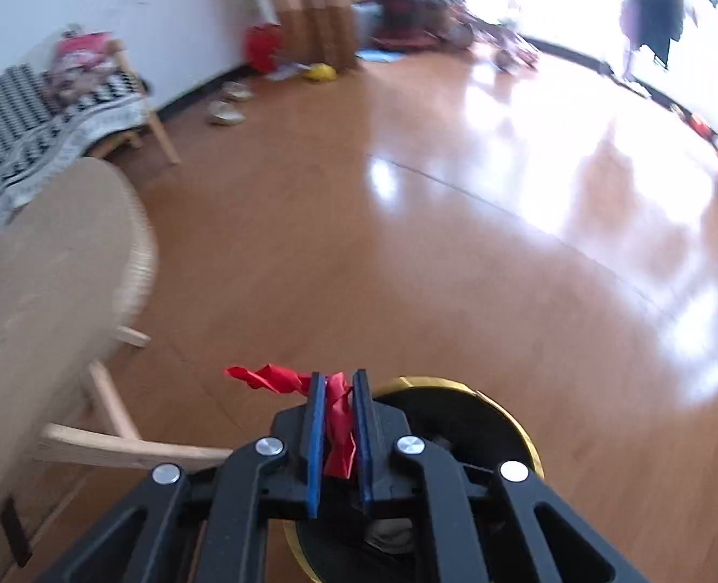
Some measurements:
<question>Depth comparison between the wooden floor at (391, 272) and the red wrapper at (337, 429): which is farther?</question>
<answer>the wooden floor</answer>
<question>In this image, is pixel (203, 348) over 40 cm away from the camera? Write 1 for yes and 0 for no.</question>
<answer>1</answer>
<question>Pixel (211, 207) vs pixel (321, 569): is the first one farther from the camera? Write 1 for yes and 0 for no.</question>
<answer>1</answer>
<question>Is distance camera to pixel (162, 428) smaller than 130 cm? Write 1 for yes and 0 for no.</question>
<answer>1</answer>
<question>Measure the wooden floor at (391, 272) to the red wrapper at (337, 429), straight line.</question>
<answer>about 61.7 cm</answer>
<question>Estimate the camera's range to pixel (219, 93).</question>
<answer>about 167.9 cm</answer>
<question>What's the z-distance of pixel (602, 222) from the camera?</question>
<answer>about 75.2 cm</answer>
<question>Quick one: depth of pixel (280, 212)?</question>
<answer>about 87.6 cm</answer>
